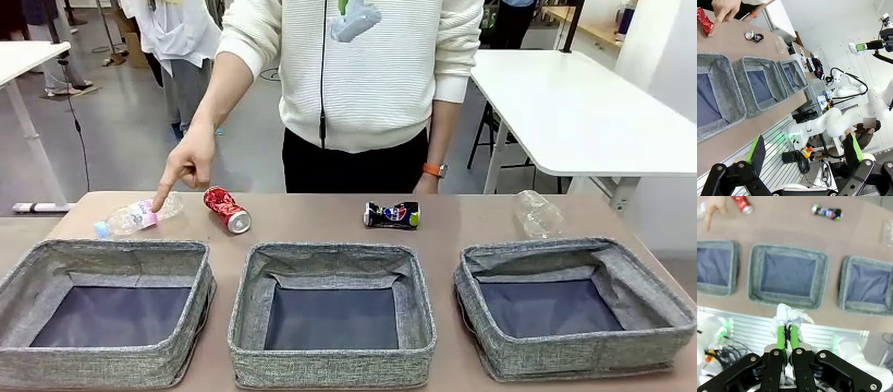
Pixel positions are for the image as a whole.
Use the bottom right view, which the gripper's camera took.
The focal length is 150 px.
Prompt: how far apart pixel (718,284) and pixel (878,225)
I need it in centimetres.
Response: Straight line: 76.9 cm.

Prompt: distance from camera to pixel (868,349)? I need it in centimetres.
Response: The camera is 168.5 cm from pixel (868,349).

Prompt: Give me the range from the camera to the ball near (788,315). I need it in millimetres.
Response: Roughly 147 mm from the viewpoint.

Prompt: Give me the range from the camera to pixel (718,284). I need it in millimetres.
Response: Roughly 603 mm.

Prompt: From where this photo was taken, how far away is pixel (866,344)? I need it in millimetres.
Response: It's 1668 mm away.

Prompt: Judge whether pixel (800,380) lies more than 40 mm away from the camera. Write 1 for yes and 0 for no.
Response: 1

